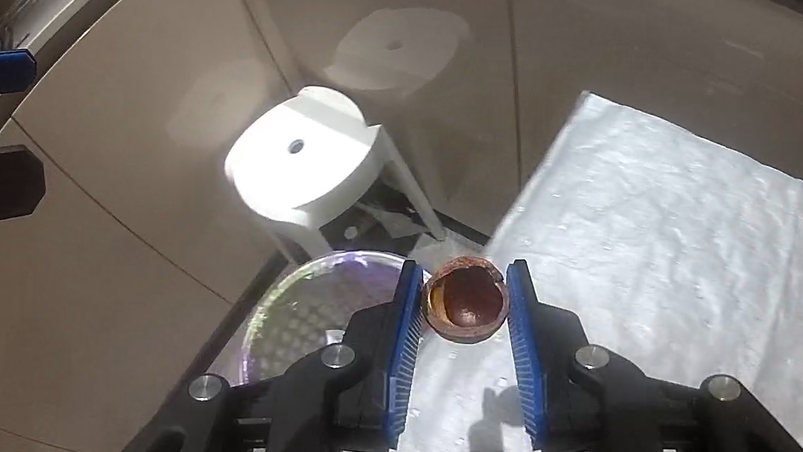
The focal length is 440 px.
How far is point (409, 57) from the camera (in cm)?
62.8
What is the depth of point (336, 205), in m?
0.726
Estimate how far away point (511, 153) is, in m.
0.675
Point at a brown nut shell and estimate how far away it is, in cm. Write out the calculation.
Position in the image: (466, 292)
Endpoints: (436, 331), (498, 269)
Size in pixels = √((498 - 436)² + (331 - 269)²) = 88 px
Real size ≈ 2.4 cm
Distance from the camera = focal length · real size / size in pixels = 440 · 2.4 / 88 = 12.0 cm
